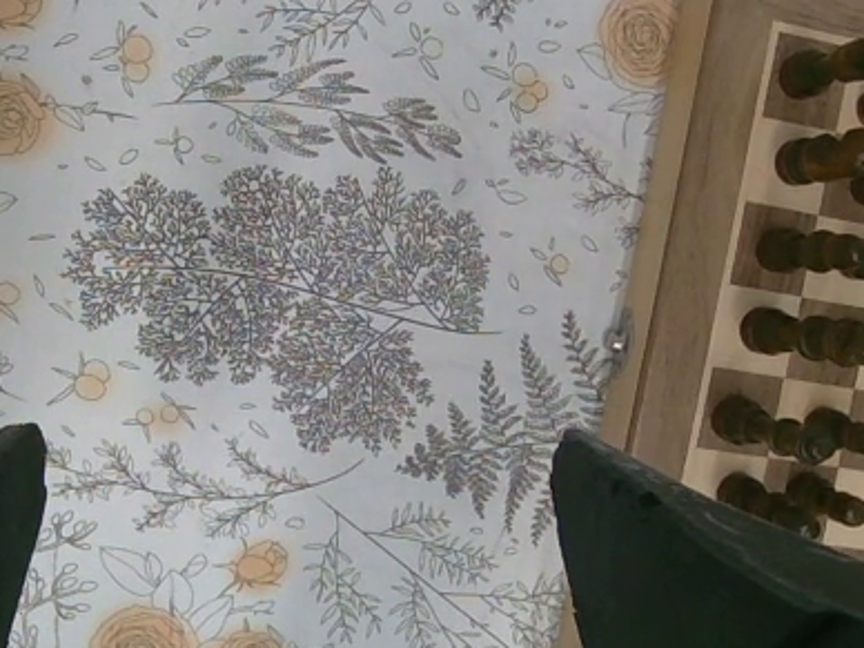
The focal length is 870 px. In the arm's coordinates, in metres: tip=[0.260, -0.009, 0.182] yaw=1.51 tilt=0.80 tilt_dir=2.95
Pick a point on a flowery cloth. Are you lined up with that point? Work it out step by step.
Flowery cloth: pixel (183, 128)
Where the gripper would land if lowered vertically: (232, 348)
Gap right in the picture ≈ -0.019 m
Gap up in the picture ≈ 0.079 m
Picture right, in the arm's axes = (cos(yaw), sin(yaw)) = (cos(1.51), sin(1.51)) = (0.061, 0.998)
Picture up, in the arm's axes = (-sin(yaw), cos(yaw)) = (-0.998, 0.061)
Move = gap right · picture right + gap up · picture up = -0.019 · (0.061, 0.998) + 0.079 · (-0.998, 0.061) = (-0.080, -0.014) m
New position = tip + move = (0.260, -0.009) + (-0.080, -0.014) = (0.180, -0.023) m
Length of the move = √((-0.080)² + (-0.014)²) = 0.081 m
Lined up (within 0.02 m)? 0.081 ≥ 0.02, so no
